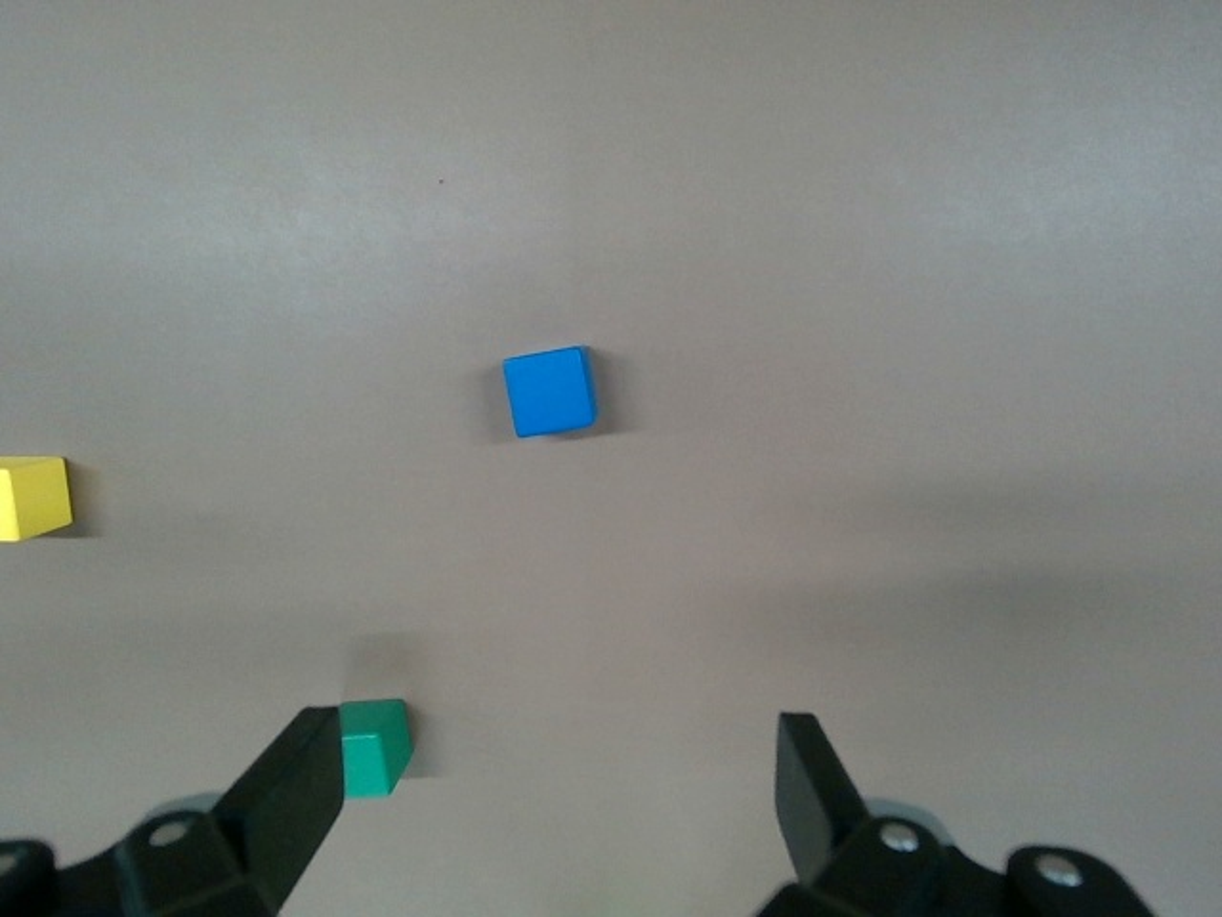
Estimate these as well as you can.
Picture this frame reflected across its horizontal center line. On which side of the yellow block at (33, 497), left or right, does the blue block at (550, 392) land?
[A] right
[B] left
A

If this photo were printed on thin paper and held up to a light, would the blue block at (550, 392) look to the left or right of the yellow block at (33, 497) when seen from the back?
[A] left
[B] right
A

